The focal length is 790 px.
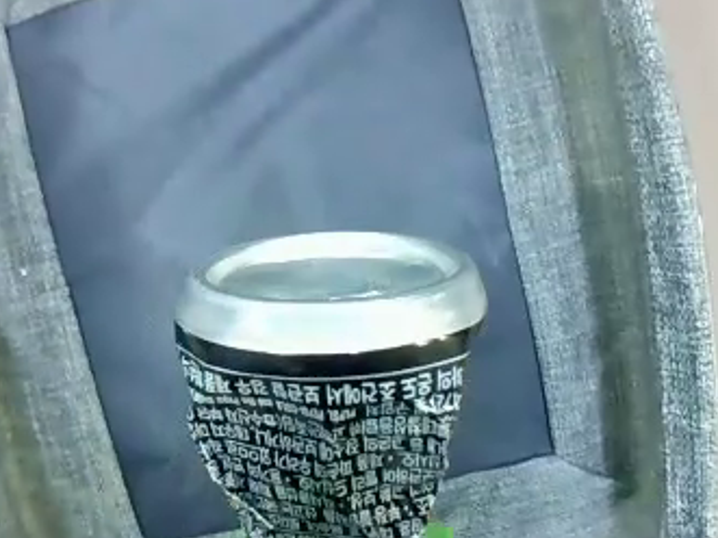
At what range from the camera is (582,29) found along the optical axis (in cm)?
23.3

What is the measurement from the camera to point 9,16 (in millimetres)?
257

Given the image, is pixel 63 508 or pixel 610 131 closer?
pixel 610 131

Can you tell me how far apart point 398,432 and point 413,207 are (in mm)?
170

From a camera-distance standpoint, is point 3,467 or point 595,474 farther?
point 595,474

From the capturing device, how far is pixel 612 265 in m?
0.254

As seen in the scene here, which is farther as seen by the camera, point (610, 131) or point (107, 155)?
point (107, 155)

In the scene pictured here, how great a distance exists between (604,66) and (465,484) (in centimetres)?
15.6

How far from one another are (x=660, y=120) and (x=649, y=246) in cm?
3.8

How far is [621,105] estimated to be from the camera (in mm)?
217

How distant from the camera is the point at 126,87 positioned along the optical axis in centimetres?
26.5

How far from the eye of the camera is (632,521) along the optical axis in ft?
0.827

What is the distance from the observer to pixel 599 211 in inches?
10.07

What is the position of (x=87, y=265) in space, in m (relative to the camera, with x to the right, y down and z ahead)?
(-0.096, -0.002, 0.268)

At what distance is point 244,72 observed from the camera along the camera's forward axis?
267mm

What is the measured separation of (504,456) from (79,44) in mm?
216

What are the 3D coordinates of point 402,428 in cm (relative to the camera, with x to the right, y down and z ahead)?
(0.6, 2.3, 11.0)

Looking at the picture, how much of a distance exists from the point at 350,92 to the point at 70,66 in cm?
10.1

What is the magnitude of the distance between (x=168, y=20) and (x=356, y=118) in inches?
2.98

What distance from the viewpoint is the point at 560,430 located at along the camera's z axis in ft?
0.917

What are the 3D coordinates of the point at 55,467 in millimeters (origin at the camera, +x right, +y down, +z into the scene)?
(-112, 71, 265)
